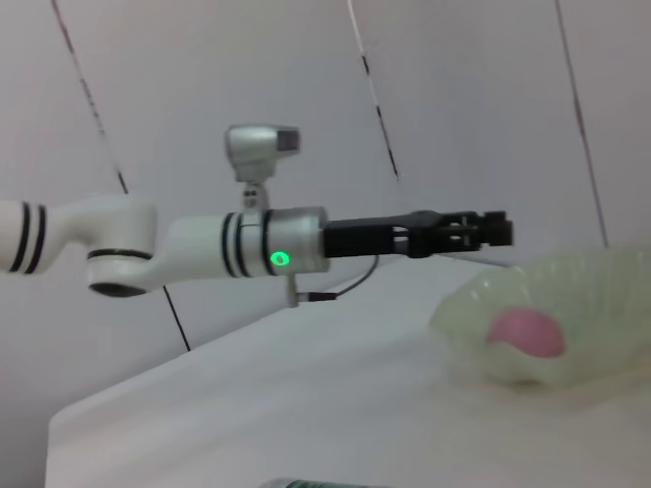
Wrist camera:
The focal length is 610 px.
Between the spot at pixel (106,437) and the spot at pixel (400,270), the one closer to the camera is the spot at pixel (106,437).
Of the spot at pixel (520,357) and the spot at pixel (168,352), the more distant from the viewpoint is the spot at pixel (168,352).
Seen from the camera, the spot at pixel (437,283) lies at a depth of 84.7 cm.
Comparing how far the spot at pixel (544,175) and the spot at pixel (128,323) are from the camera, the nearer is the spot at pixel (544,175).
